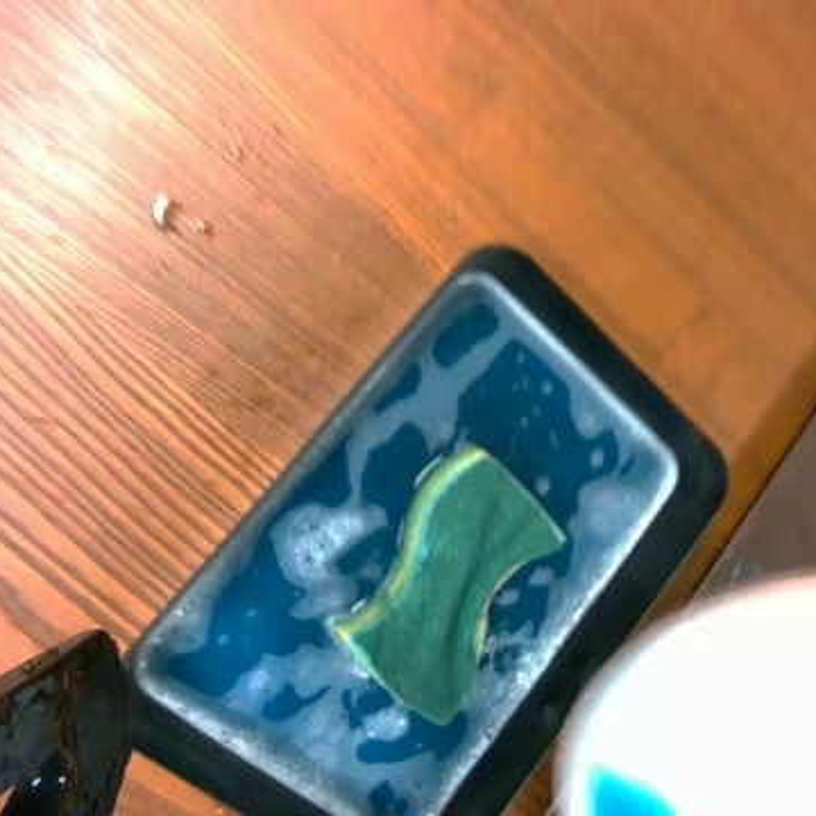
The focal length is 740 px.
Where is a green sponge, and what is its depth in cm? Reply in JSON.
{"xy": [447, 576], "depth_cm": 37.1}
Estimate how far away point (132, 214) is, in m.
0.327
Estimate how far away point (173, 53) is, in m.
0.332
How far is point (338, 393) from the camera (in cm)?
35.9
